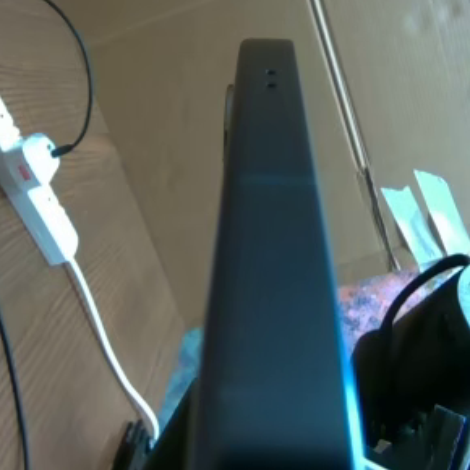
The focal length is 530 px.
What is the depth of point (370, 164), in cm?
100.3
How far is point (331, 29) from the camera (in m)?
0.94
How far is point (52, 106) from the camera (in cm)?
78.2
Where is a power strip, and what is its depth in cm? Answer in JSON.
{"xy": [23, 166], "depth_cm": 55.2}
